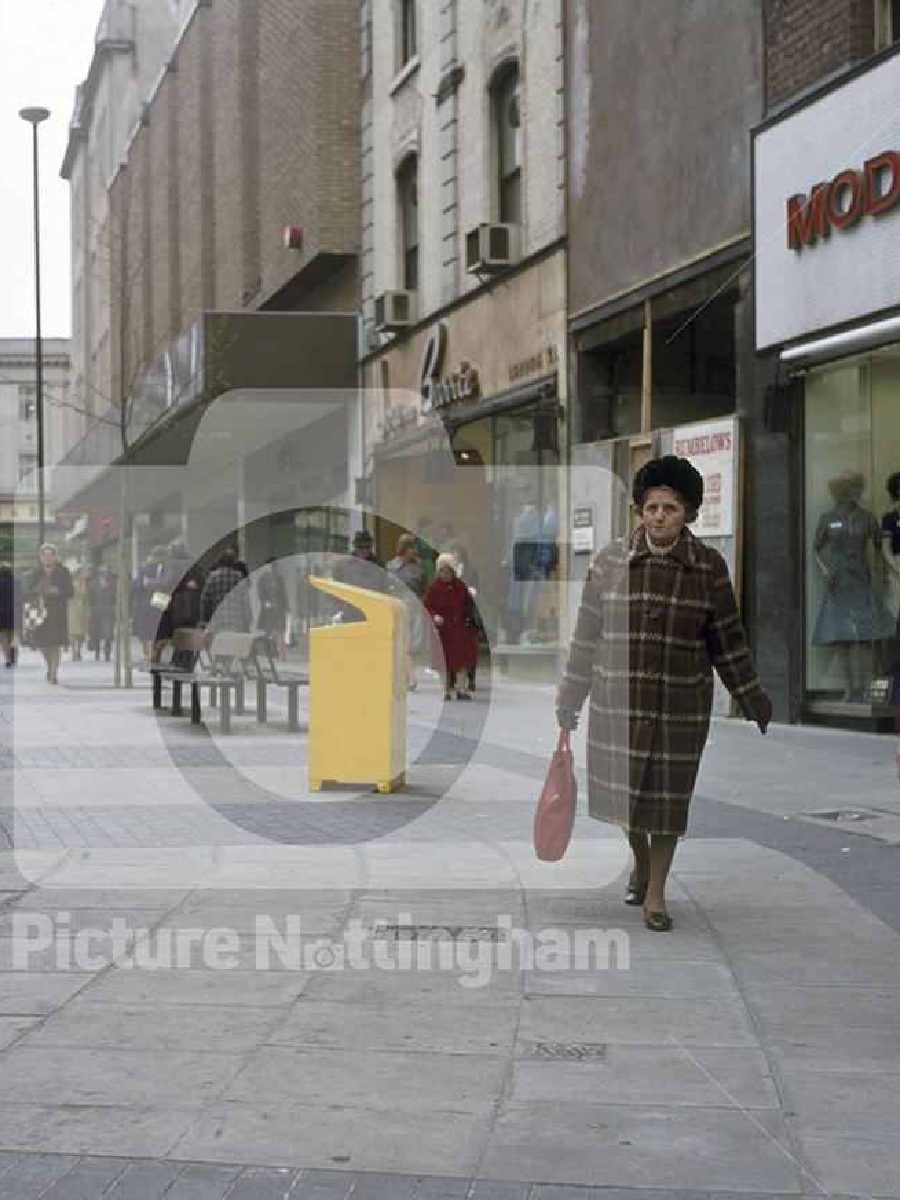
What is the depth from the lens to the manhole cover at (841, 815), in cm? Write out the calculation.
Opposite edges: (805, 814), (877, 814)
Actual size across the view ~ 38.2 cm
Size in the image = 877 - 805 = 72 px
Focal length ~ 1880 px
Depth = focal length * actual size / size in the image = 1880 * 38.2 / 72 = 997.4 cm
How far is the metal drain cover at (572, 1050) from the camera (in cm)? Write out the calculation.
Opposite edges: (529, 1050), (605, 1053)
Actual size across the view ~ 20.9 cm
Size in the image = sqrt((605 - 529)**2 + (1053 - 1050)**2) = 76 px
Depth = focal length * actual size / size in the image = 1880 * 20.9 / 76 = 517.0 cm
